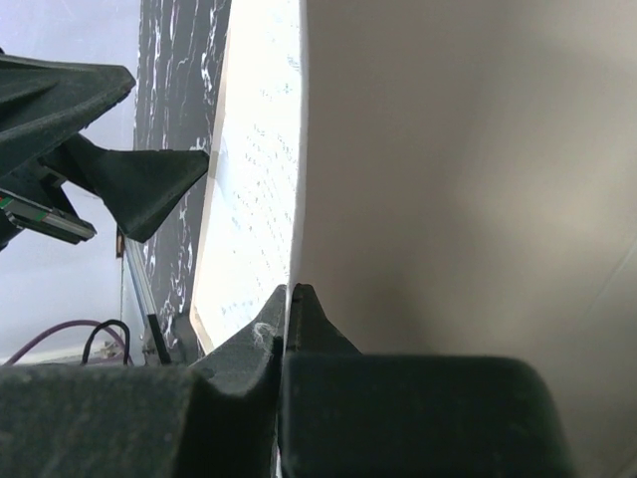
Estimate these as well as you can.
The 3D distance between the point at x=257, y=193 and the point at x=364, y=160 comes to 8.5 centimeters.
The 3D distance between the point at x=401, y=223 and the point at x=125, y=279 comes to 63.1 centimeters.
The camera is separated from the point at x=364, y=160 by 14.0 centimeters.
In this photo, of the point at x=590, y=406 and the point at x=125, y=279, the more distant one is the point at x=125, y=279.
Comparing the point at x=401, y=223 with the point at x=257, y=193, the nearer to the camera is the point at x=401, y=223.
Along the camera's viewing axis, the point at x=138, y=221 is 28.2 centimeters out.
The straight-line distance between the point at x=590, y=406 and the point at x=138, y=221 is 26.6 centimeters.
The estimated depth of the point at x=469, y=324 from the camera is 10.7 centimeters.
